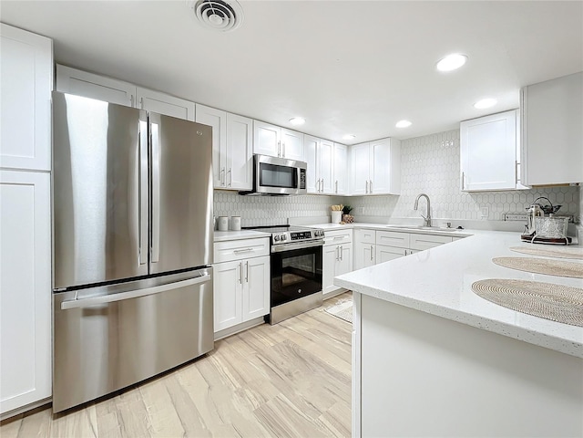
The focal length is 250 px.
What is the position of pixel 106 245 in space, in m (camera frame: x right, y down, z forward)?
(-1.15, 0.17, 1.54)

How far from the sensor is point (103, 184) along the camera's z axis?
1527 mm

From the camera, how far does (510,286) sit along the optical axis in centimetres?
85

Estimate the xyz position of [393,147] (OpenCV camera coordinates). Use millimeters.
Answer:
(1505, -1050, 3637)

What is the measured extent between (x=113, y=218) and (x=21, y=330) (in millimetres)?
764

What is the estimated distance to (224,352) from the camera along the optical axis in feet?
6.90

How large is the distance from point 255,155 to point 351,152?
191 centimetres

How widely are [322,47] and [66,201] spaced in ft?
5.88

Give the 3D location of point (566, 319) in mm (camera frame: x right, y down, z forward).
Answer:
(652, 239, 588)

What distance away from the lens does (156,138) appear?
1.73m

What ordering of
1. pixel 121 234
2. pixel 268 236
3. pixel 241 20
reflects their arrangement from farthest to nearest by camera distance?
pixel 268 236
pixel 121 234
pixel 241 20

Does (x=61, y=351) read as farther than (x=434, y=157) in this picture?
No

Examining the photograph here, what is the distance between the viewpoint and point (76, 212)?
1.46 metres

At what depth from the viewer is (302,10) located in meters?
1.26

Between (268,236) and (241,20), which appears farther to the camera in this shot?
(268,236)

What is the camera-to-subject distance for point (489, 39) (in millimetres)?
1476

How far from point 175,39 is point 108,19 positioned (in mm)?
325

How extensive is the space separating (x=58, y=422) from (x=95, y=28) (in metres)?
2.24

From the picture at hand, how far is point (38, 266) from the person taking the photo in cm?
143

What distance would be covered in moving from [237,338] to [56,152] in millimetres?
1950

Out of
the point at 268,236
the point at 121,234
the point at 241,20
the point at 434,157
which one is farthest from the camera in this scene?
the point at 434,157

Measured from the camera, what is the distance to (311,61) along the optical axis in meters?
1.71

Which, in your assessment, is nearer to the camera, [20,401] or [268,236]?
[20,401]
